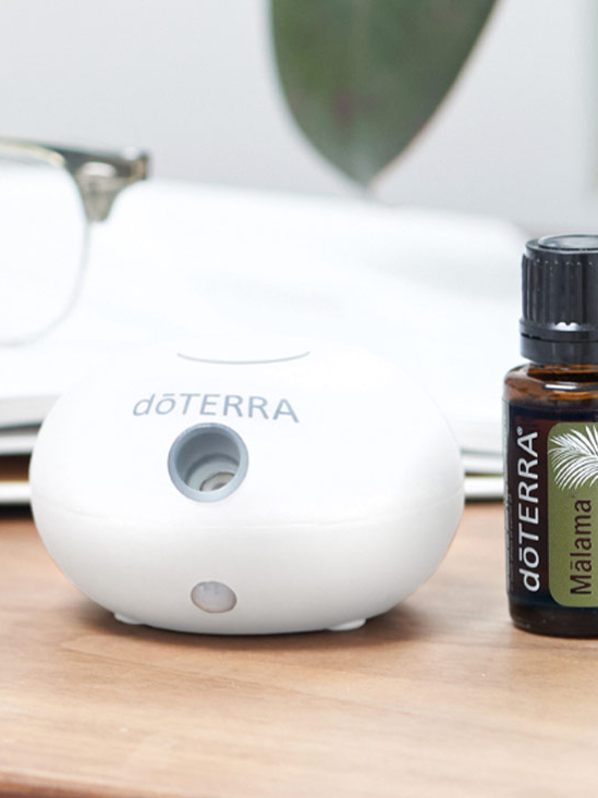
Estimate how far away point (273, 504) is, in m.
0.69
